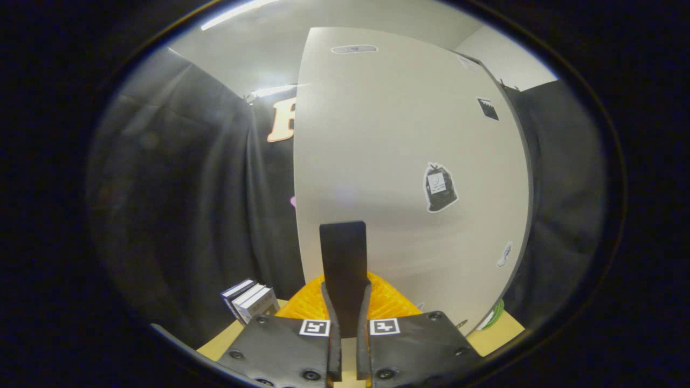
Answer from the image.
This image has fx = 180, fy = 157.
- Looking at this photo, is point x=493, y=260 or point x=275, y=96 farther from where the picture was taken?
- Point x=275, y=96 sits farther back.
- Estimate the camera's range to the shoe cabinet door at x=404, y=178.
- Maybe 0.180 metres.
- I need the actual distance from point x=441, y=185 to the shoe cabinet door at x=404, y=178, not the on-screen one.
- Looks like 0.045 metres.
